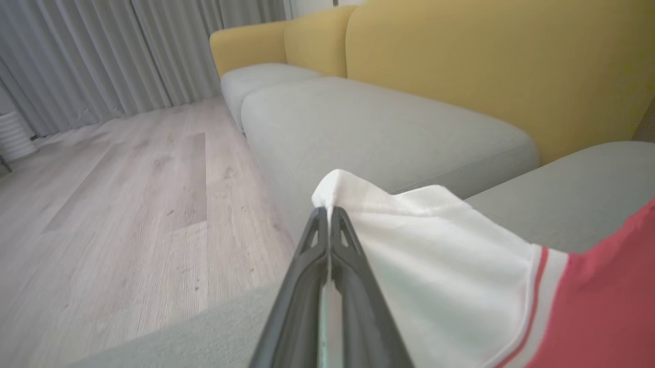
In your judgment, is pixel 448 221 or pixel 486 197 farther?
pixel 486 197

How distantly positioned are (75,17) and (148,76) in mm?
757

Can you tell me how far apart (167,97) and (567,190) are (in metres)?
3.527

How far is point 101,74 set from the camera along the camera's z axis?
99.00 inches

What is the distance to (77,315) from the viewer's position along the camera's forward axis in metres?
0.682

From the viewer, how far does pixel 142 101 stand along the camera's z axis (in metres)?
2.761

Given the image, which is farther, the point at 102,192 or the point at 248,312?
the point at 102,192

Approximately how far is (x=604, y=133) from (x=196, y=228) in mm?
1225

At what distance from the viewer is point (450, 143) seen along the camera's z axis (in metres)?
0.515

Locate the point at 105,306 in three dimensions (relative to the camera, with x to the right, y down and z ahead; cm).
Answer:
(-64.7, 32.8, 69.8)

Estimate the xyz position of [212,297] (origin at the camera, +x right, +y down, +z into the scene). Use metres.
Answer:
(-0.324, 0.290, 0.698)

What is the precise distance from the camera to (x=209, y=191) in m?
1.174

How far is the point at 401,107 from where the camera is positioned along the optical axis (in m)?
0.706

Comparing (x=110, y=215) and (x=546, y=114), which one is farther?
(x=110, y=215)

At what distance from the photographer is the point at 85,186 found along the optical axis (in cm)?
137.0

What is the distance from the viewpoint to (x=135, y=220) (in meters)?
1.038

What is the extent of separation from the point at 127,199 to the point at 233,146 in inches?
25.38
